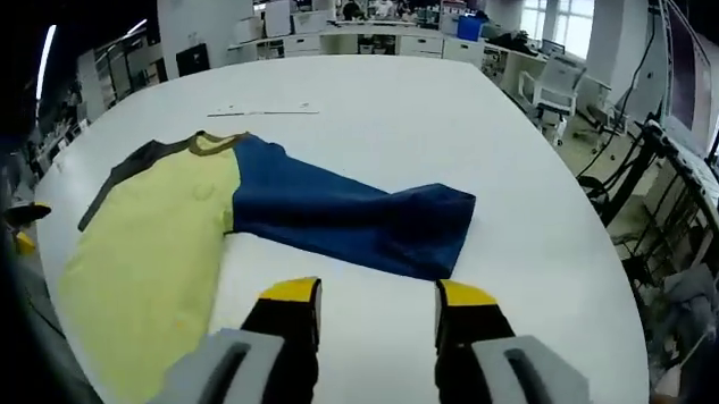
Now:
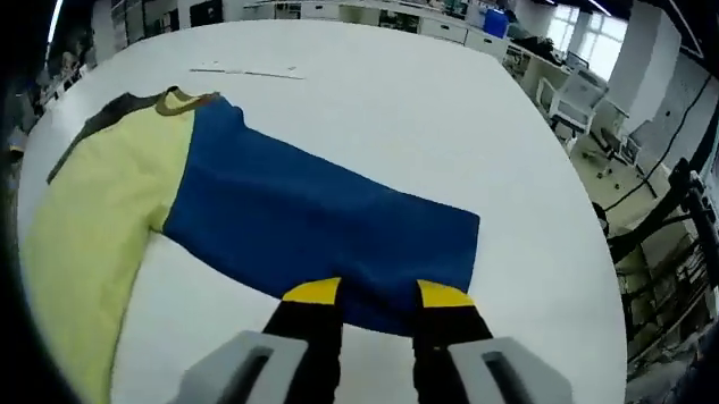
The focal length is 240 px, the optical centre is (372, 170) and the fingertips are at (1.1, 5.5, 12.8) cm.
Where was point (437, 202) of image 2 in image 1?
[445, 186]
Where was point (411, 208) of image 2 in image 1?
[425, 196]
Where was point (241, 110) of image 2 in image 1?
[279, 145]
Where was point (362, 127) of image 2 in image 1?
[375, 143]
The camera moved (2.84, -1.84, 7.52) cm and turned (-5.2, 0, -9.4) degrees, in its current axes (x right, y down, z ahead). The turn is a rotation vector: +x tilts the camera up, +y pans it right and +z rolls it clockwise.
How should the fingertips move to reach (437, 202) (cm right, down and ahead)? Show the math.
Match in image 1: (445, 186)
Lens distortion: small
Without the rotation = (445, 186) rotated by (5.2, 0, 9.4) degrees = (443, 176)
Disparity in y = 176 - 202 = -26 px
Pixels from centre = 176 - 170 = 6 px
Depth = (focal length × move down - pixels from centre × move ahead) / disparity = (240 × (-1.84) - 6 × 7.52) / (-26) = (-441.6 - 45.12) / (-26) = -486.72 / (-26) = 18.7 cm
Right of the camera ≈ 5.2 cm
Down from the camera ≈ 2.6 cm
Offset = (right, down, depth) - fingertips = (5.2, 2.6, 18.7) - (1.1, 5.5, 12.8) = (4.1, -2.9, 5.9) cm
Between the fingers? no
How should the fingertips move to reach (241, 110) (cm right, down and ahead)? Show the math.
Match in image 1: (279, 145)
Lens distortion: too large to triangulate
Estimated depth ≈ 25.2 cm
Right of the camera ≈ -15.9 cm
Down from the camera ≈ -7.2 cm
Offset = (right, down, depth) - fingertips = (-15.9, -7.2, 25.2) - (1.1, 5.5, 12.8) = (-17.0, -12.7, 12.4) cm
Between the fingers? no
